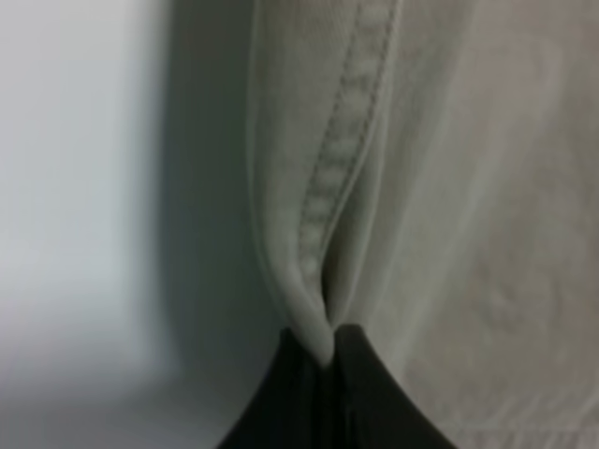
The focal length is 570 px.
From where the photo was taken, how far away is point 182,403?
151 millimetres

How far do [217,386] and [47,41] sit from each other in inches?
3.67

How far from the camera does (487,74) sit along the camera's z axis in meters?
0.151

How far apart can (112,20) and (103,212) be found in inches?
1.65

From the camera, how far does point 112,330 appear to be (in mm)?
140

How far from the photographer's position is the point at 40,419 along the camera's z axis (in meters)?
0.139

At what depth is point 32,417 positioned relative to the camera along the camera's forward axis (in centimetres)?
13.8

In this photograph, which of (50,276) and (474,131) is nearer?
(50,276)

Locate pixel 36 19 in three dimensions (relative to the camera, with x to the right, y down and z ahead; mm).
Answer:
(-52, -40, 113)

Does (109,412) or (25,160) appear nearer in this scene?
(25,160)

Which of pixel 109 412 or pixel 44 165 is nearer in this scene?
pixel 44 165

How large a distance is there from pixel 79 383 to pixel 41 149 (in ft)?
0.190

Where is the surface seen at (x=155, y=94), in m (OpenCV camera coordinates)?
(-0.032, -0.029, 0.127)

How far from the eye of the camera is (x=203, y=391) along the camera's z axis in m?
0.152

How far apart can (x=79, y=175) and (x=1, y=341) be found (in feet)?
0.139

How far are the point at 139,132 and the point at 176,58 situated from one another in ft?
0.060

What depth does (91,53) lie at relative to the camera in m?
0.119

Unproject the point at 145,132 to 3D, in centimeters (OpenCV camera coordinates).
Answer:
(-3.5, -2.1, 12.9)

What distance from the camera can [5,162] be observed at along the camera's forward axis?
119 mm

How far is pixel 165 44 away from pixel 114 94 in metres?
0.015

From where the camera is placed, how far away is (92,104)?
0.123 m
